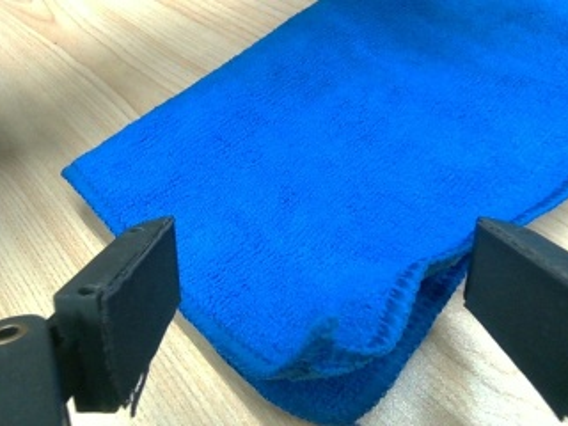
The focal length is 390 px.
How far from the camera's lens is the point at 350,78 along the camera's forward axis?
17.7 cm

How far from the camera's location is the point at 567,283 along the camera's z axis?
6.4cm

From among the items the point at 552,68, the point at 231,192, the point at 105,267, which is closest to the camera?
the point at 105,267

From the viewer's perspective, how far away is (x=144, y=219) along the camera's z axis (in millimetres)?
139

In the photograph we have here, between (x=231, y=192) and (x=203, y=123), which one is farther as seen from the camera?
(x=203, y=123)

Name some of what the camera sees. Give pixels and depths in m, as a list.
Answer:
- blue cloth (375,167): 0.142 m

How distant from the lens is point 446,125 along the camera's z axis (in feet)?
0.504

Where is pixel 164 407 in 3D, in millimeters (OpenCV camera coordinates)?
(-38, 62, 122)

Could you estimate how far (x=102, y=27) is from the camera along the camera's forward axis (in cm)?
24.4

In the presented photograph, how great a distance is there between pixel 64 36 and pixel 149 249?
0.233 metres

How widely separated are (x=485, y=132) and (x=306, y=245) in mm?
87

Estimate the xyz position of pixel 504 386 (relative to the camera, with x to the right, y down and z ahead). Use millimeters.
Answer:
(65, 51, 112)

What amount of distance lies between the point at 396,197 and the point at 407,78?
0.234 feet

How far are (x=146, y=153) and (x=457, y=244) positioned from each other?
4.92 inches

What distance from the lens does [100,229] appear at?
6.35 inches

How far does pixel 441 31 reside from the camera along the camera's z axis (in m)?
0.185

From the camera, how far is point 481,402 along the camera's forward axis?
111 mm

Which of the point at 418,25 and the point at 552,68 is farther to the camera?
the point at 418,25
